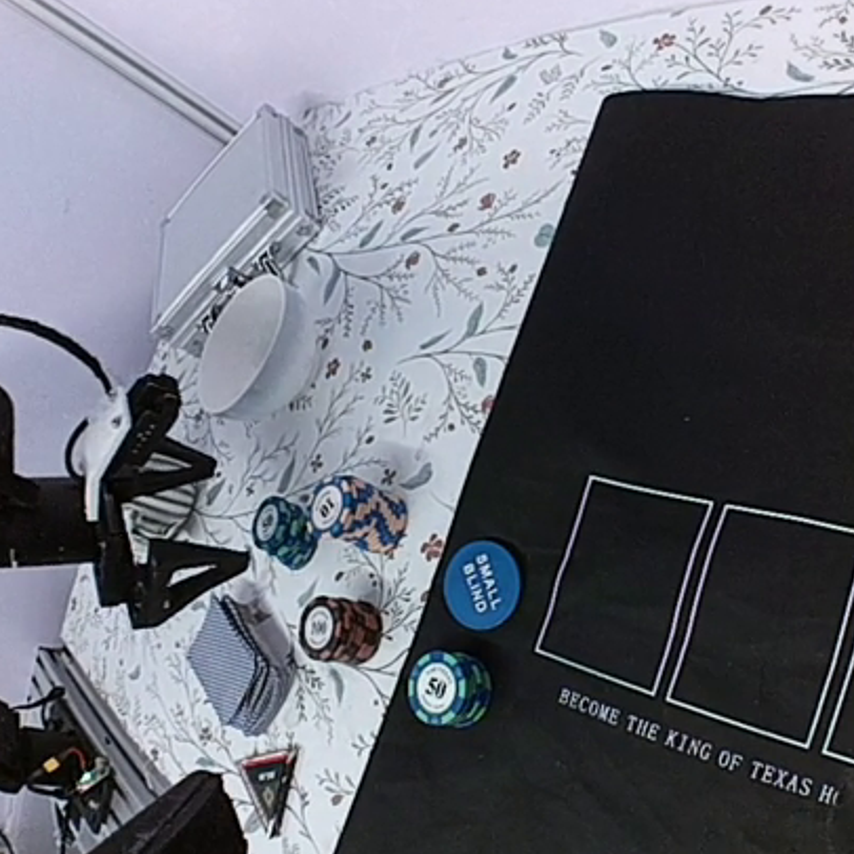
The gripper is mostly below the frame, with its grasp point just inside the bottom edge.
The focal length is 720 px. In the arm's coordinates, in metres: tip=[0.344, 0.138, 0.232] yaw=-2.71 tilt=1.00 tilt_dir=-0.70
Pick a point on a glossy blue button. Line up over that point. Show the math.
Glossy blue button: at (484, 583)
Spot straight below the gripper: (830, 755)
Offset right in the image ≈ -0.169 m
Offset up in the image ≈ 0.102 m
Image right, in the arm's axes = (cos(yaw), sin(yaw)) = (cos(-2.71), sin(-2.71)) = (-0.908, -0.418)
Image up, in the arm's axes = (-sin(yaw), cos(yaw)) = (0.418, -0.908)
Move = offset right × image right + offset up × image up = -0.169 × (-0.908, -0.418) + 0.102 × (0.418, -0.908) = (0.196, -0.022) m
New position = tip + move = (0.344, 0.138) + (0.196, -0.022) = (0.540, 0.116) m
Length of the move = √(0.196² + (-0.022)²) = 0.197 m
Lined up before the move (within 0.02 m)? 0.197 ≥ 0.02, so no
